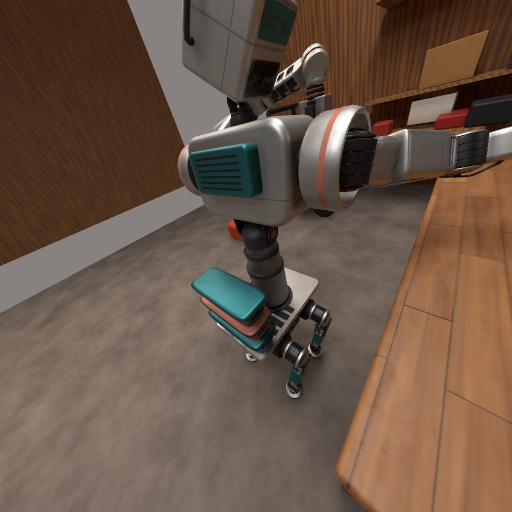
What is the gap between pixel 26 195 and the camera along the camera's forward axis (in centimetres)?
392.3

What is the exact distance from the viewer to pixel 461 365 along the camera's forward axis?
0.316 metres

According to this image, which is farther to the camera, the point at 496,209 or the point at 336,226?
the point at 336,226

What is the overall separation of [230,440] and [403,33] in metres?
4.016

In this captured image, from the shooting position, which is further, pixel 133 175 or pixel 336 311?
pixel 133 175

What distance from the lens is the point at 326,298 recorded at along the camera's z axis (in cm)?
147.9

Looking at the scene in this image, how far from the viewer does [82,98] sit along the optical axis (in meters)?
4.143

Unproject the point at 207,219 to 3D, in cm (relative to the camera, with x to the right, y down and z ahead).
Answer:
(-91.2, -68.6, 340.7)

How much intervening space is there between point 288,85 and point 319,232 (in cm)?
175.1

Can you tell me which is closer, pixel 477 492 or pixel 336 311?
pixel 477 492

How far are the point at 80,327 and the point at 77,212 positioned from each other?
13.947 ft

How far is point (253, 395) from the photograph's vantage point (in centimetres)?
106.6

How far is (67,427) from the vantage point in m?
1.149

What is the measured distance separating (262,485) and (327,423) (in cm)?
38.7

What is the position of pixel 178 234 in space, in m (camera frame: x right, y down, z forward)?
(-1.349, -0.374, 3.154)

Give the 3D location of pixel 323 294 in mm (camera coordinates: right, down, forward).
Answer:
(565, 322, 1516)

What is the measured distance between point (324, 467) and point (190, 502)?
2.016 ft

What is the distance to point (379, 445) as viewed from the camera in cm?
26.6

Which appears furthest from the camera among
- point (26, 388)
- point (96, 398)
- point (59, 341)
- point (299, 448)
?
point (59, 341)

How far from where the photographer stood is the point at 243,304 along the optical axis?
56.0cm

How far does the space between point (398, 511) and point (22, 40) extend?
23.307 ft

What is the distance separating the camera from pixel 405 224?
2.005m

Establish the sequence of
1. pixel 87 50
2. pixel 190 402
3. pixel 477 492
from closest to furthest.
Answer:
pixel 477 492
pixel 190 402
pixel 87 50
